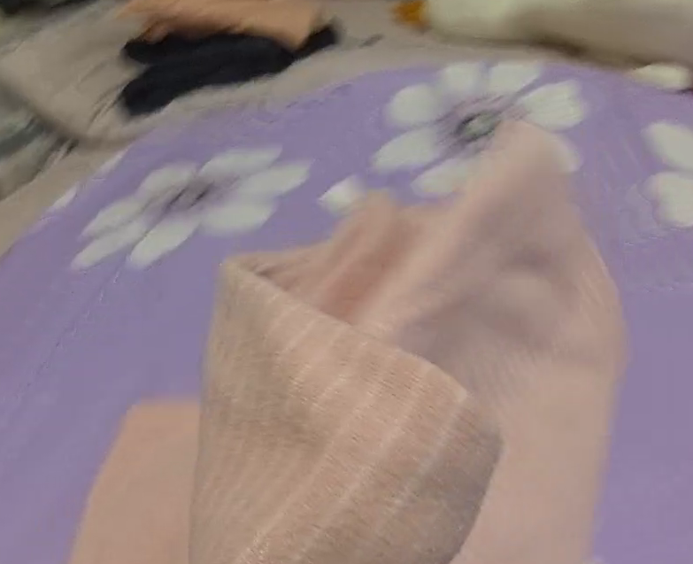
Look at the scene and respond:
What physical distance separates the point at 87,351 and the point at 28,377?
5.0 cm

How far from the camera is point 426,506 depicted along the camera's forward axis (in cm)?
7.6

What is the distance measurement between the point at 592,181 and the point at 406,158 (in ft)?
0.617

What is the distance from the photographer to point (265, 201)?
0.519m

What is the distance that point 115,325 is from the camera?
383mm

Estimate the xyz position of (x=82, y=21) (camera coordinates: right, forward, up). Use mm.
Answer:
(-529, 995, 601)

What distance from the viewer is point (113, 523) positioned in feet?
0.755

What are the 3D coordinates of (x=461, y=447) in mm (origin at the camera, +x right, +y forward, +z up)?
(18, 80, -25)

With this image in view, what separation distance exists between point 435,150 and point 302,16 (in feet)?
1.066

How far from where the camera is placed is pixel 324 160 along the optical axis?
58.2 centimetres

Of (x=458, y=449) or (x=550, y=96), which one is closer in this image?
(x=458, y=449)

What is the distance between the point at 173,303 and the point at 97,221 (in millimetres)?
232

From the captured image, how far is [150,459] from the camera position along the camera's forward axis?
0.263 metres

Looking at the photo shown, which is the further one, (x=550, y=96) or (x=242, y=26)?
(x=242, y=26)

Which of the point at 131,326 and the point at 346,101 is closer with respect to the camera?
the point at 131,326

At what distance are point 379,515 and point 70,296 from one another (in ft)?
1.432

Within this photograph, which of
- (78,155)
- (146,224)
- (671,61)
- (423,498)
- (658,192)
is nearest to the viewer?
(423,498)

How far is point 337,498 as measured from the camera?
0.076m

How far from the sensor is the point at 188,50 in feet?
2.361

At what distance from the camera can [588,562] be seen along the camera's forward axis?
0.618ft

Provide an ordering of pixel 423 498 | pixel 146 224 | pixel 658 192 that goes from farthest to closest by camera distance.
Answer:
pixel 146 224, pixel 658 192, pixel 423 498

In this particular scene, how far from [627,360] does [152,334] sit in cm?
30.8

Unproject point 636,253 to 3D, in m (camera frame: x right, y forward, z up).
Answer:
(0.219, 0.375, 0.033)
